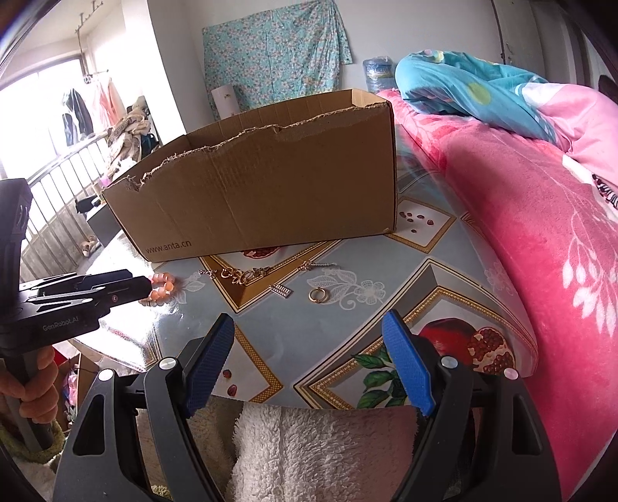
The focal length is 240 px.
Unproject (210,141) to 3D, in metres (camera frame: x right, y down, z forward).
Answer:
(-0.167, -0.199, 0.356)

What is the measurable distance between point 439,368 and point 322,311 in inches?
4.00

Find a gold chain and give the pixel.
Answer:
[240, 273]

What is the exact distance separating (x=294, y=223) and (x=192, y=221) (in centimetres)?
10.0

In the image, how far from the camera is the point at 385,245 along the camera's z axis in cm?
19.5

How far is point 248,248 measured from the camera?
9.04 inches

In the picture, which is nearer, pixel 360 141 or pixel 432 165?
pixel 360 141

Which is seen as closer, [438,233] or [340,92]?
[438,233]

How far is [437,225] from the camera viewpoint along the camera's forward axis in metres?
0.20

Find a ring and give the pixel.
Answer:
[317, 294]

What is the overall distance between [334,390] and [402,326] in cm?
5.7

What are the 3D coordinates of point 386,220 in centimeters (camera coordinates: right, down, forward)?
(6.8, -3.0, 19.5)

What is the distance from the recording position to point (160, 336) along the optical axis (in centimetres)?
17.0

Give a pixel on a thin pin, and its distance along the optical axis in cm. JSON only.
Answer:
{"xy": [311, 265], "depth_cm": 19.5}

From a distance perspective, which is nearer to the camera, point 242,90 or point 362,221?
point 362,221

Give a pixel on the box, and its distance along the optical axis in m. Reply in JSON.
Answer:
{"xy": [270, 200], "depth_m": 0.189}

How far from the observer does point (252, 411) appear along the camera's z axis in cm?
13.3

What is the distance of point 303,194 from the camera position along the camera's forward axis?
18.4 centimetres

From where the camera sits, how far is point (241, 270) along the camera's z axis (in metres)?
0.21

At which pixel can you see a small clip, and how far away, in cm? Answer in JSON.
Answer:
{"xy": [280, 290], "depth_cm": 18.3}

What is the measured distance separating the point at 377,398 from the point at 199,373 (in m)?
0.09

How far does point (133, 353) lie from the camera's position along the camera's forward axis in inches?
6.27
